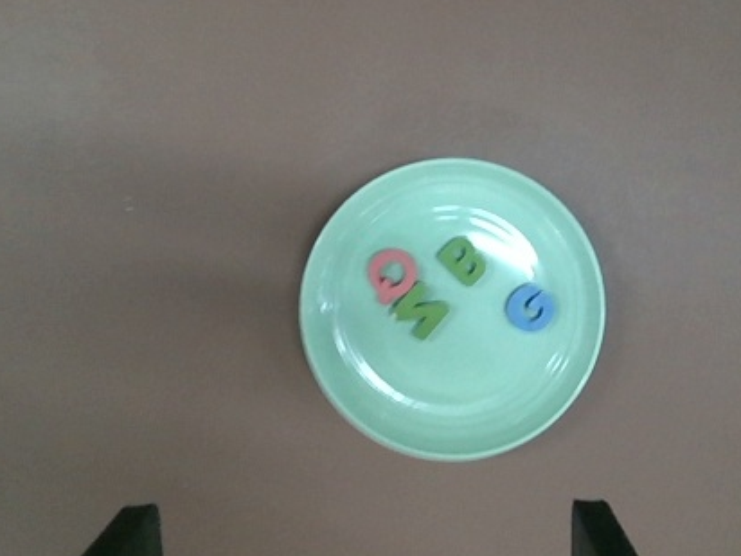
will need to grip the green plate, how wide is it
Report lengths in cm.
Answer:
19.7 centimetres
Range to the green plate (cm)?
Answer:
47.0 centimetres
